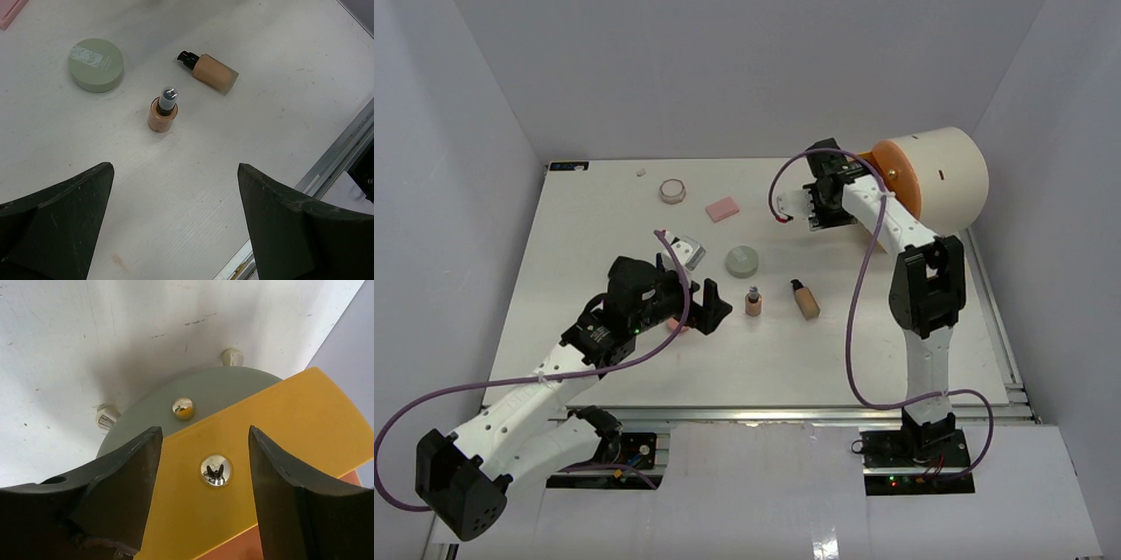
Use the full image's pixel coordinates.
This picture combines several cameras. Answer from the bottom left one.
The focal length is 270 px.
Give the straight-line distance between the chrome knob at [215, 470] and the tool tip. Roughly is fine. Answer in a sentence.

The distance from the fingertips to the chrome knob at [215, 470] is 4 centimeters.

